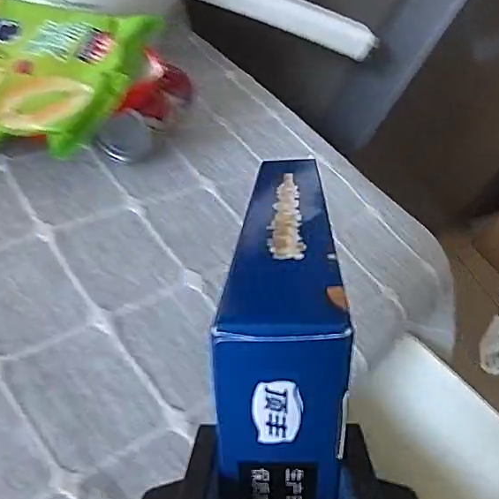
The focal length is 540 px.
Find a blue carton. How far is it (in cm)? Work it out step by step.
Position in the image: (283, 333)
Opposite edges: (211, 344), (351, 344)
Apparent span = 351 - 211 = 140 px
Real span ≈ 2.3 cm
Distance = focal length × real span / apparent span = 540 × 2.3 / 140 = 8.9 cm
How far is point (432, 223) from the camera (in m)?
1.116
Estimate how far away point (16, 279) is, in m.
0.288
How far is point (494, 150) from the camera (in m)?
0.956
